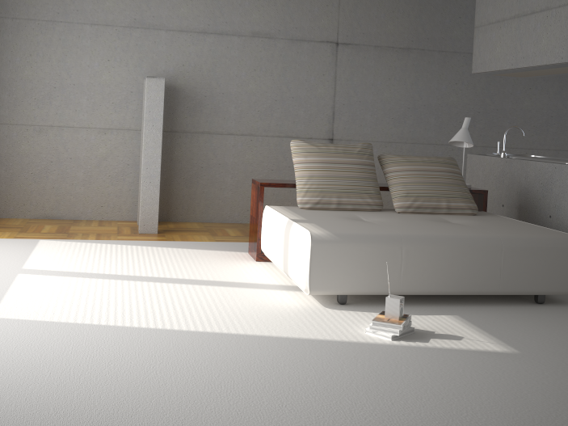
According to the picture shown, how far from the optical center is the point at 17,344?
3.89 metres

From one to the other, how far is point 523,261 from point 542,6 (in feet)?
9.92

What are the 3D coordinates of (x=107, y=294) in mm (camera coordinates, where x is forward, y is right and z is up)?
(5051, -1231, -566)

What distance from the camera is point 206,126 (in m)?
8.64

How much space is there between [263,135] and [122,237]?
2.33 m

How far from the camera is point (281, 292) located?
5.42 metres

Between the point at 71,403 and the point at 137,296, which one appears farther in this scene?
the point at 137,296

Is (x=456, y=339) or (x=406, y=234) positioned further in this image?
(x=406, y=234)

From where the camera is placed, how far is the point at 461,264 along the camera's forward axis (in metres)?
5.22

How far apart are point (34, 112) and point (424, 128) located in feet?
16.0

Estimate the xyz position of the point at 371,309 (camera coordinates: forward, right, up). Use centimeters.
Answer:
(507, 60, -66)

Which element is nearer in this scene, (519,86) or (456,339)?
(456,339)

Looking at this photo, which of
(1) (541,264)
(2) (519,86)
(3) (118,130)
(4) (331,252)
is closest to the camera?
(4) (331,252)

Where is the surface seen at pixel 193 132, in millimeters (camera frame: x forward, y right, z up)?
(8618, -1101, 972)

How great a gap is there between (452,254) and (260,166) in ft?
13.3

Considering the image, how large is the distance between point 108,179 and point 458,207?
165 inches

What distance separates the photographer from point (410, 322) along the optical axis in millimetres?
4567

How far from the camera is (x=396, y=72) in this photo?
9.10 meters

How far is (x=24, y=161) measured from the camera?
8.22 meters

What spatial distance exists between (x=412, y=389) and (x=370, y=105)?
5.95 metres

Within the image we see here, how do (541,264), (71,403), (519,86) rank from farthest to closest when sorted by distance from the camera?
(519,86), (541,264), (71,403)

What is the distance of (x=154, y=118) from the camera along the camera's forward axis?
298 inches

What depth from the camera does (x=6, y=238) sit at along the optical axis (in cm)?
700
